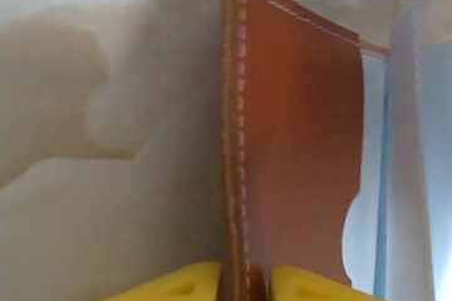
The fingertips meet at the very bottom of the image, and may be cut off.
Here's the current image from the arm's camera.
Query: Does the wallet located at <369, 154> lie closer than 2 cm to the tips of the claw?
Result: Nope.
